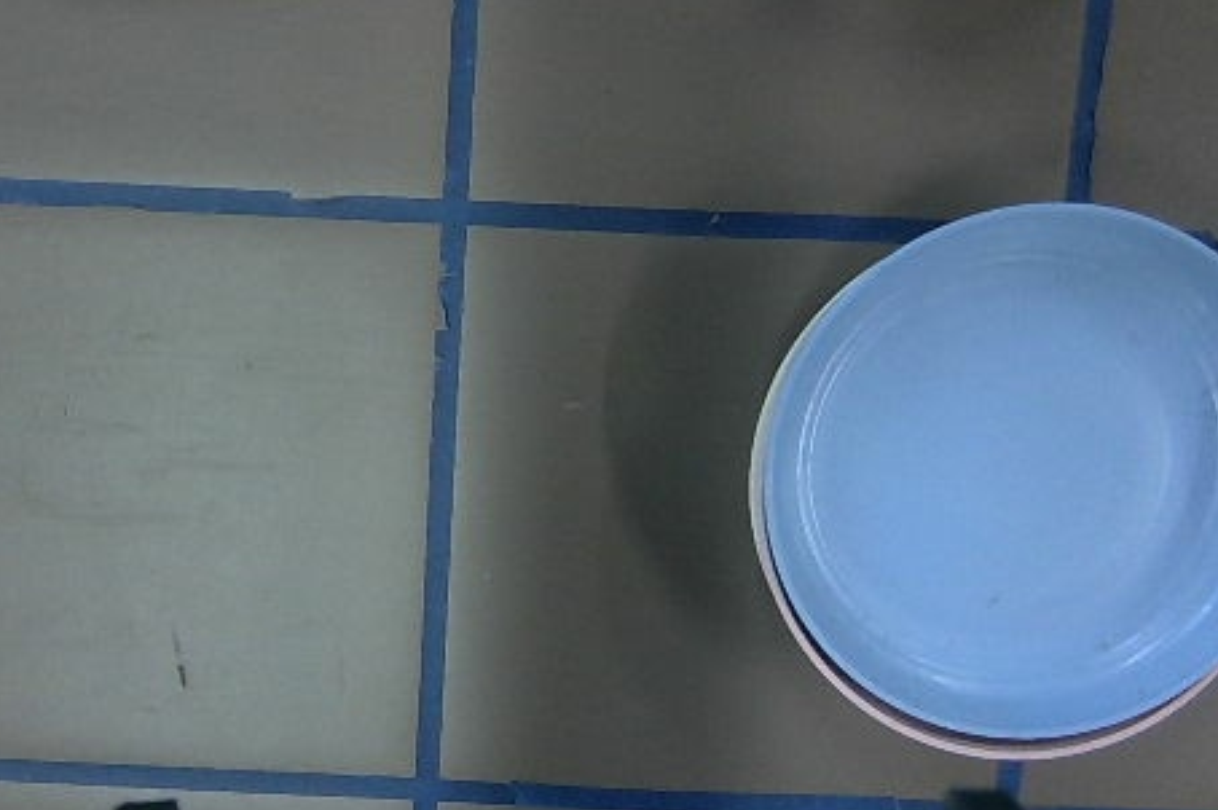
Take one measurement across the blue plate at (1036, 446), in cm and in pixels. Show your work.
Real size: about 20.3 cm
Edge pixels: (1035, 207), (1035, 736)
Size in the image = 736 - 207 = 529 px
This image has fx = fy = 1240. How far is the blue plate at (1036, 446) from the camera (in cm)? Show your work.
Distance from the camera = focal length * real size / size in the image = 1240 * 20.3 / 529 = 47.6 cm
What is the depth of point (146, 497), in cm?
50.6
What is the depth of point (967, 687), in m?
0.489
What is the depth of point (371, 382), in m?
0.499
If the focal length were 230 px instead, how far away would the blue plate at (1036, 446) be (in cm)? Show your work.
Distance from the camera = focal length * real size / size in the image = 230 * 20.3 / 529 = 8.8 cm
